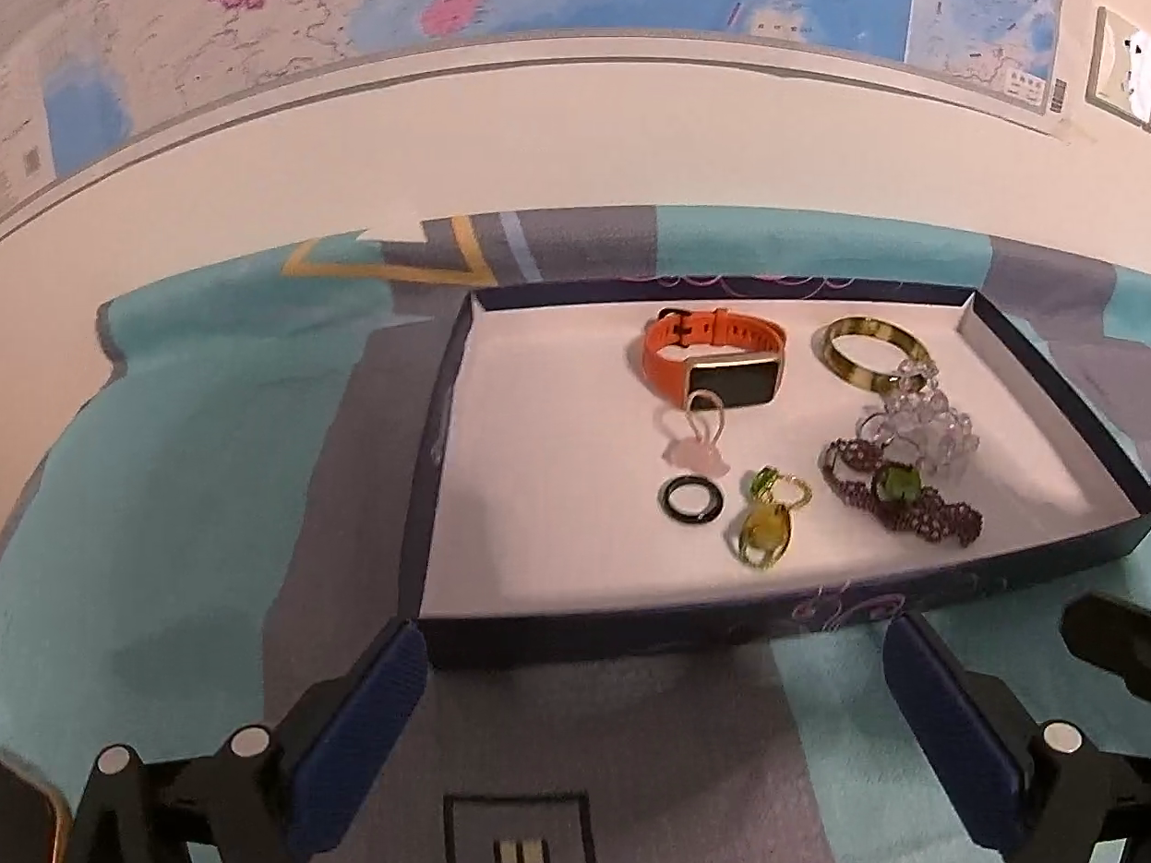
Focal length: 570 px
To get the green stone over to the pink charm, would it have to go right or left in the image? left
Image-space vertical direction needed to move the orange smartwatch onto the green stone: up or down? down
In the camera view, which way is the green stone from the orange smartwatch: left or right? right
